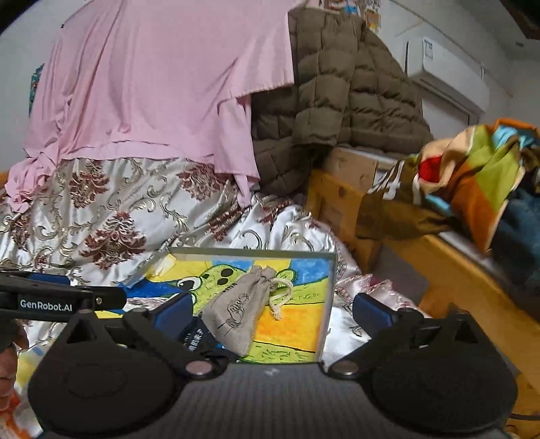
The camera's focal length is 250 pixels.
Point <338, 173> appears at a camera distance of 58 centimetres.
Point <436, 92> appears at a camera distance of 112 centimetres.
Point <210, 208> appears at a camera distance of 63 centimetres.
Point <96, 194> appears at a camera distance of 57 centimetres.
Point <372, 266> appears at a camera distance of 44 centimetres.
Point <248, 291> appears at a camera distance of 33 centimetres.
